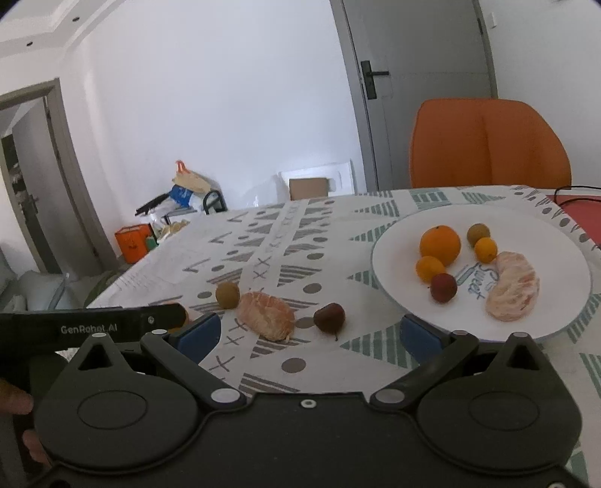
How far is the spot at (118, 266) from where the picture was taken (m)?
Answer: 2.29 m
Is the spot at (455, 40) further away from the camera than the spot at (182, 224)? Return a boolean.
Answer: false
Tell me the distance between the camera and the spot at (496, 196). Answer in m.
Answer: 0.37 m
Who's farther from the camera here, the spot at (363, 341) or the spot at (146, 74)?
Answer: the spot at (146, 74)
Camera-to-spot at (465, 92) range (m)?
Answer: 1.23 m
